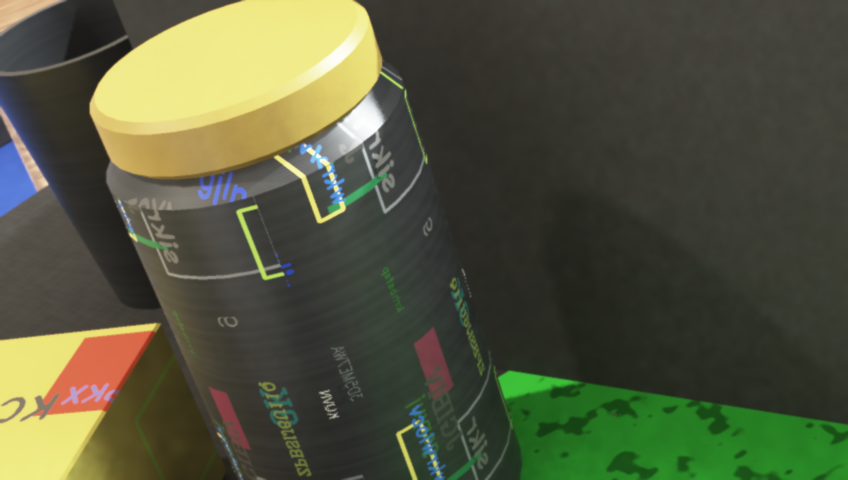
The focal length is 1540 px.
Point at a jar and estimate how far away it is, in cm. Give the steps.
Location: (303, 248)
Edge pixels: (163, 310), (446, 219)
Size in the image = √((446 - 163)² + (310 - 219)²) = 297 px
Actual size ≈ 7.3 cm
Distance from the camera = focal length × actual size / size in the image = 1540 × 7.3 / 297 = 37.9 cm
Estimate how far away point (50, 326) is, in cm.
58.1
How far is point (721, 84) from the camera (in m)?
0.37
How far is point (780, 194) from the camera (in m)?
0.38
